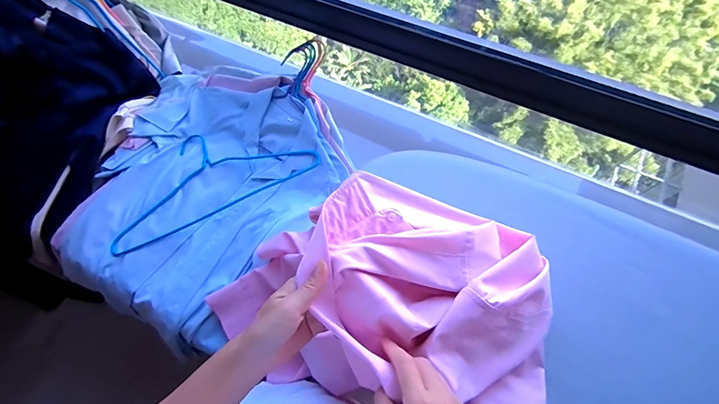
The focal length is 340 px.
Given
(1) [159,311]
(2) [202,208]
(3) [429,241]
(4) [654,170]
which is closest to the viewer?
(3) [429,241]

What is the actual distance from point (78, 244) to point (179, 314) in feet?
0.879

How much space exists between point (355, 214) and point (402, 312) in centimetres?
12.2

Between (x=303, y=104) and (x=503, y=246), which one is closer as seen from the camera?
(x=503, y=246)

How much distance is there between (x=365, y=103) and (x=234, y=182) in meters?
0.350

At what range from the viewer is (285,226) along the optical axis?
2.026 feet

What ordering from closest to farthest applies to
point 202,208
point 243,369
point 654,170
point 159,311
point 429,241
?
point 243,369 → point 429,241 → point 159,311 → point 202,208 → point 654,170

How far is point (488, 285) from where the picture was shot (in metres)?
0.359

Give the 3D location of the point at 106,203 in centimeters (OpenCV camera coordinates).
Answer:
(-49.6, 0.4, 66.9)

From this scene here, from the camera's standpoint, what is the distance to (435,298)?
383 mm

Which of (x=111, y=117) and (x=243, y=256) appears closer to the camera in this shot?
(x=243, y=256)

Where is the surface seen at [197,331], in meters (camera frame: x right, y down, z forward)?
(-0.282, 0.225, 0.592)

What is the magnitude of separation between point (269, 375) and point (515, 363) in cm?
37.6

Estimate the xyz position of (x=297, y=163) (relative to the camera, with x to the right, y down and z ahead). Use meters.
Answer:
(-0.125, -0.078, 0.684)

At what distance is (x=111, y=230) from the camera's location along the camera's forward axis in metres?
0.668

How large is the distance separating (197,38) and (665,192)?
267.2 cm

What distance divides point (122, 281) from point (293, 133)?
0.428 metres

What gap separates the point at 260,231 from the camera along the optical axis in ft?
2.067

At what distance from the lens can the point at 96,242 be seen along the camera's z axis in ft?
2.179

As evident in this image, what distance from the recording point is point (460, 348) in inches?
14.24

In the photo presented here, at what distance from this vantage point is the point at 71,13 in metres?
0.724

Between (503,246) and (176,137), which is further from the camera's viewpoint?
(176,137)

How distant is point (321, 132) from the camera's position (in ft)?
2.226
